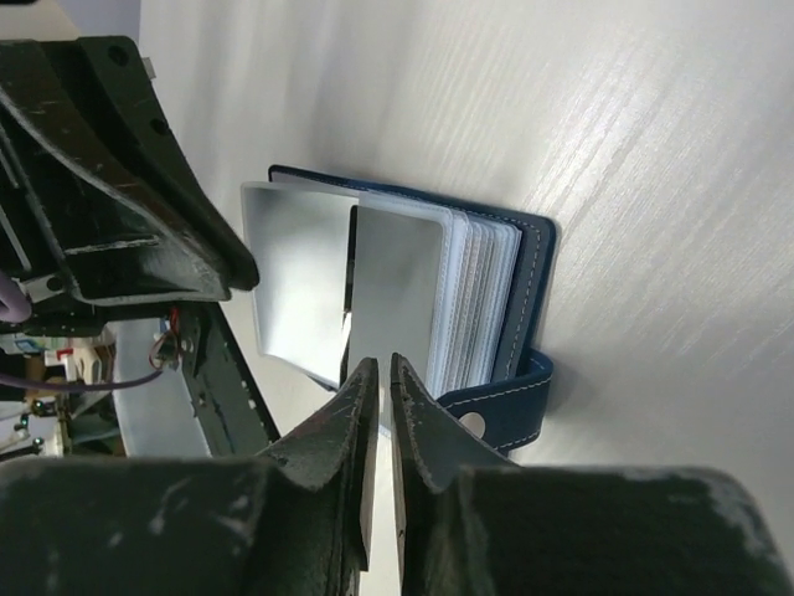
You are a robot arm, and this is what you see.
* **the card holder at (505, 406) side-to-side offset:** right: 35 millimetres
